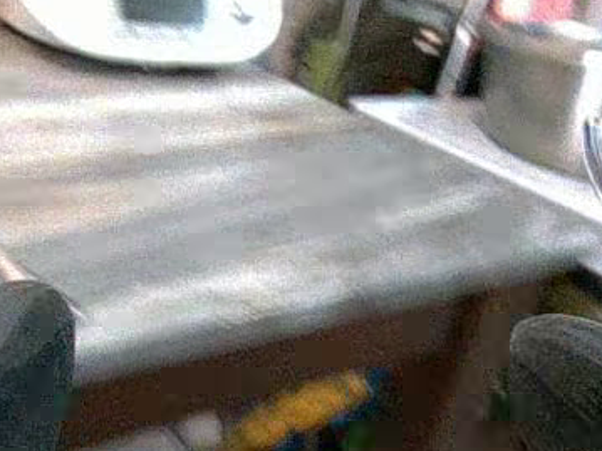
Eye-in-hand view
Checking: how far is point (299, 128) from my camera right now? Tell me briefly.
Its depth is about 0.53 m.
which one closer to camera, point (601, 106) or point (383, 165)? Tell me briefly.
The closer one is point (383, 165).
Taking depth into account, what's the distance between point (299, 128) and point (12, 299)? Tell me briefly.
The distance is about 0.45 m.
